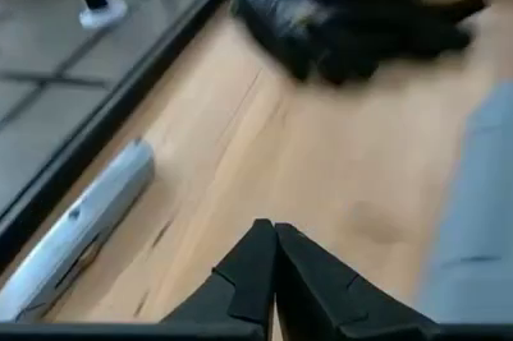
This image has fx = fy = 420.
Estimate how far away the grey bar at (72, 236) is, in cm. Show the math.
Actual span ~ 3.2 cm
Opposite edges: (55, 221), (95, 255)
Apparent span = sqrt((95 - 55)**2 + (255 - 221)**2) = 52 px
Depth = focal length * actual span / apparent span = 420 * 3.2 / 52 = 25.8 cm
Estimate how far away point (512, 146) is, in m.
0.258
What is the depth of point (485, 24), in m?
0.356
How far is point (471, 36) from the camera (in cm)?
33.4
